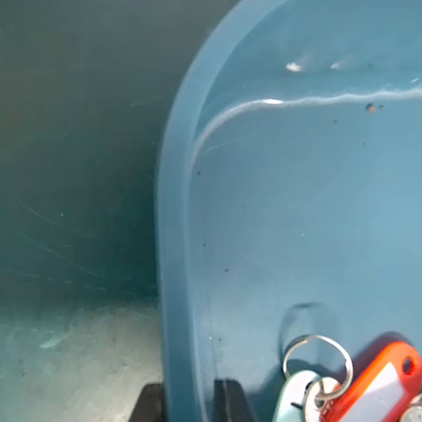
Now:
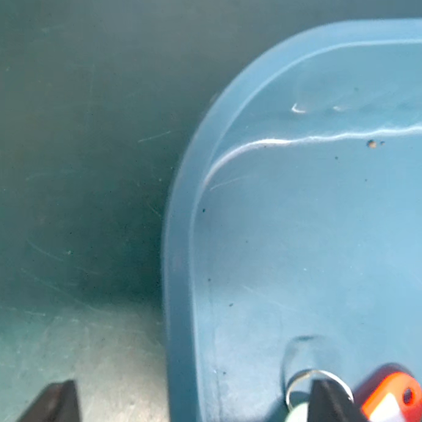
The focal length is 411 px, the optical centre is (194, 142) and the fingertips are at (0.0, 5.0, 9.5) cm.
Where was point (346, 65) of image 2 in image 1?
[343, 6]
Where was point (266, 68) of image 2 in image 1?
[257, 4]
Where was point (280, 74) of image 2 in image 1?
[273, 12]
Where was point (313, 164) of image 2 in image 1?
[310, 126]
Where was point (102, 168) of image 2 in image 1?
[95, 132]
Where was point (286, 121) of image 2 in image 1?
[282, 79]
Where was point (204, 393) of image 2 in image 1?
[199, 357]
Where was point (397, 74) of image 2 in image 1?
[393, 28]
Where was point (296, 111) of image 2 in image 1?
[292, 68]
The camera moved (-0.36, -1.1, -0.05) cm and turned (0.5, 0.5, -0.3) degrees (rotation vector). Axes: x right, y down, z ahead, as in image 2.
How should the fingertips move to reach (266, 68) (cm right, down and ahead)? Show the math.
Match in image 1: (257, 4)
Lens distortion: small, but non-square pixels can throw off triangulation
Depth by eye ≈ 10.0 cm
Right of the camera = (x - centre x) × depth / focal length = (266 - 194) × 10.0 / 411 = 1.8 cm
Down from the camera = (y - centre y) × depth / focal length = (68 - 142) × 10.0 / 411 = -1.8 cm
Offset = (right, down, depth) - fingertips = (1.8, -1.8, 10.0) - (0.0, 5.0, 9.5) = (1.8, -6.8, 0.5) cm
Between the fingers? no
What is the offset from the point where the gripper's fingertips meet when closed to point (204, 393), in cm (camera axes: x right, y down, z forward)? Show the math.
Match in image 1: (199, 357)
Lens distortion: small
Corrected for the turn = (199, 357) rotated by (-0.5, -0.5, 0.3) degrees = (194, 362)
Shift in y = 362 - 393 = -31 px
Pixels from centre = 362 - 142 = 220 px
Depth = (focal length × move down - pixels from centre × move ahead) / shift = (411 × (-1.1) - 220 × (-0.05)) / (-31) = (-452.1 - (-11)) / (-31) = -441.1 / (-31) = 14.2 cm
Right of the camera ≈ 0.4 cm
Down from the camera ≈ 8.1 cm
Offset = (right, down, depth) - fingertips = (0.4, 8.1, 14.2) - (0.0, 5.0, 9.5) = (0.4, 3.1, 4.7) cm
Between the fingers? no
